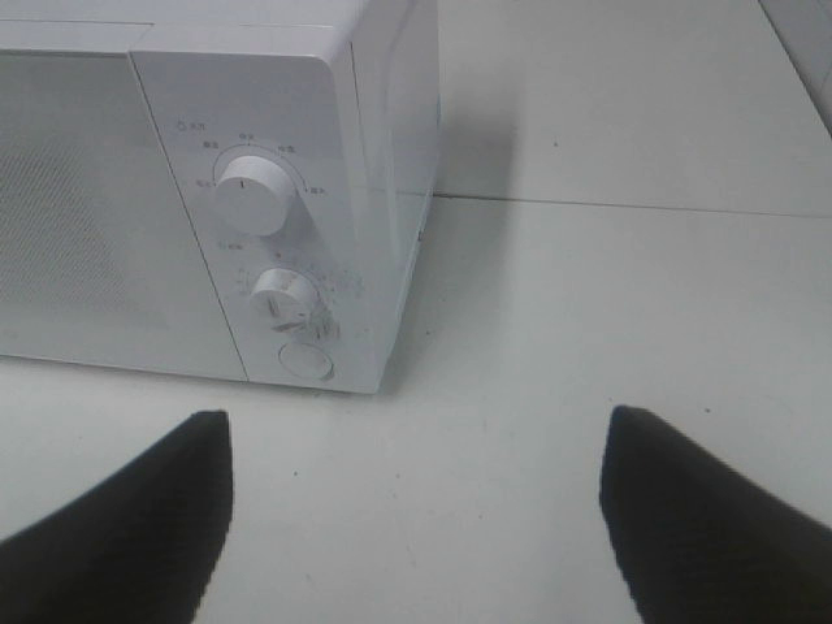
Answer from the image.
how far the microwave at x=325, y=155 from gripper fingers
Measure in cm. Just the number. 21.5
